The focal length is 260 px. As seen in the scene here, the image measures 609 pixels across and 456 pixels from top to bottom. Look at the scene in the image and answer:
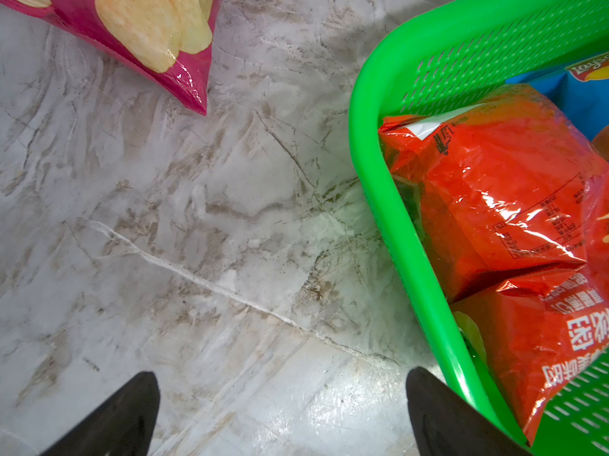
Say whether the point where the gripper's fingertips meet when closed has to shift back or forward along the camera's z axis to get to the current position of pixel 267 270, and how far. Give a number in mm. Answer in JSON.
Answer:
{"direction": "forward", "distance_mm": 130}

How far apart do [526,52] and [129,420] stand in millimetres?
315

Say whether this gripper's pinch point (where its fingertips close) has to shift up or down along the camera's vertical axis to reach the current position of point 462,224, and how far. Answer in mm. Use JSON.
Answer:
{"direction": "up", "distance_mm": 55}

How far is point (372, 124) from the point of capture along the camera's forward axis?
15.0 centimetres

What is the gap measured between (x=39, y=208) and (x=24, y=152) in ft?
0.171

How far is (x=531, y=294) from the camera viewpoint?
16.0 cm

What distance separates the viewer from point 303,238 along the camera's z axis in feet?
0.757

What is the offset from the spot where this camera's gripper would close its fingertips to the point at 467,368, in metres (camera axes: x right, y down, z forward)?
(0.089, 0.012, 0.039)

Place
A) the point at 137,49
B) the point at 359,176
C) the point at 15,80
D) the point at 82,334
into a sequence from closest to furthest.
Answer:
the point at 359,176
the point at 137,49
the point at 82,334
the point at 15,80

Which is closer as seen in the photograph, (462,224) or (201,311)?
(462,224)

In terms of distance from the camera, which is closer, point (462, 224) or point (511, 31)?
point (462, 224)

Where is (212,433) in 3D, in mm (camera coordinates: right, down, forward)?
(-76, 158, 198)

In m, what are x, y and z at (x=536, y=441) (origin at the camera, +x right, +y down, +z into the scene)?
(0.141, 0.123, 0.166)

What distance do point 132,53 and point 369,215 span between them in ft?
0.730

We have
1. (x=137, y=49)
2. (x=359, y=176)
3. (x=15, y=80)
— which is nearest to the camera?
(x=359, y=176)

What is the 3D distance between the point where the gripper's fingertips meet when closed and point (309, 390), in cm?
14.1

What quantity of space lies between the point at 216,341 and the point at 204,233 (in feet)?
0.290

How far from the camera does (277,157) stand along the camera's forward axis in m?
0.239

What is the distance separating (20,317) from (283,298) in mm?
225

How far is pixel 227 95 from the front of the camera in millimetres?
243

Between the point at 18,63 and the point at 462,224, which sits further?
the point at 18,63

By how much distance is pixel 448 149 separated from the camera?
0.506 ft

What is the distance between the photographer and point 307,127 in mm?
247

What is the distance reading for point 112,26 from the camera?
0.168m

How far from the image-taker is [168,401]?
0.198m

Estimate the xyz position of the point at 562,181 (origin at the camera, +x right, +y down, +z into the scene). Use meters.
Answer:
(0.138, -0.024, 0.153)

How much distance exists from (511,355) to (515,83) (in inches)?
7.70
